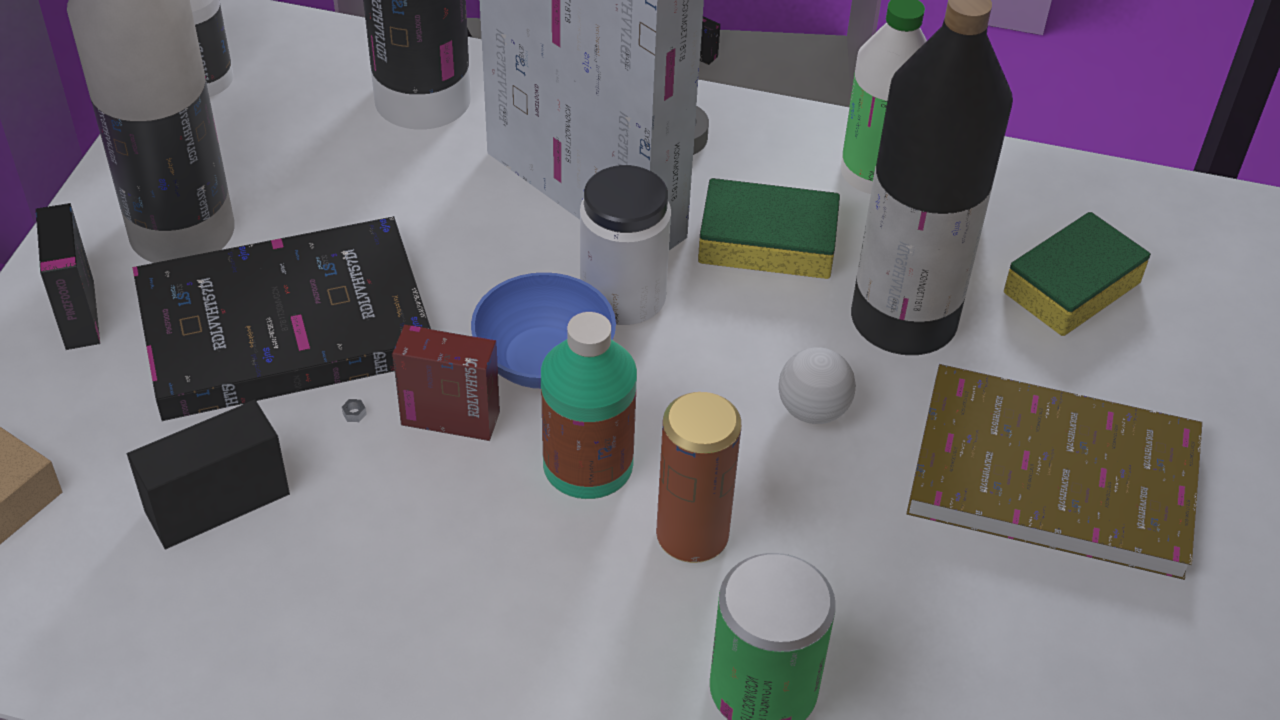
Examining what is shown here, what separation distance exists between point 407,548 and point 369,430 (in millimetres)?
116

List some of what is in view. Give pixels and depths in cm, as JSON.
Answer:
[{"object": "box", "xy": [447, 382], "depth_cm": 125.6}, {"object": "can", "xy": [697, 476], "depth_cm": 114.9}]

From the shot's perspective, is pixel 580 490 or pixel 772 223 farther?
pixel 772 223

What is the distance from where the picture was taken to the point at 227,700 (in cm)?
114.3

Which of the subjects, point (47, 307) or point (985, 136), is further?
point (47, 307)

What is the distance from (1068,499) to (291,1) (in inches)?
90.93

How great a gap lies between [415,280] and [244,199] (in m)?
0.18

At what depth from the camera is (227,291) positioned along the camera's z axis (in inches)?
53.56

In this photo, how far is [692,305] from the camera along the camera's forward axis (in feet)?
4.59

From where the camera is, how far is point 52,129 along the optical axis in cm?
262.1

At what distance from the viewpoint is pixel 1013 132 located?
118.51 inches

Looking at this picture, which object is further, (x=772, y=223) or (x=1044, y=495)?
(x=772, y=223)

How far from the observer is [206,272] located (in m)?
1.37

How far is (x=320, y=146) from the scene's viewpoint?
1.52 meters

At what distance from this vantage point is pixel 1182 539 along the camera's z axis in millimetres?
1231

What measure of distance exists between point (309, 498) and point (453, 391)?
13.1 centimetres

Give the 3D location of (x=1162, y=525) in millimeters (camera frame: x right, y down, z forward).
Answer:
(378, 120, 1239)

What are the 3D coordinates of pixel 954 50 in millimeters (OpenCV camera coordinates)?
(216, -213, 1178)
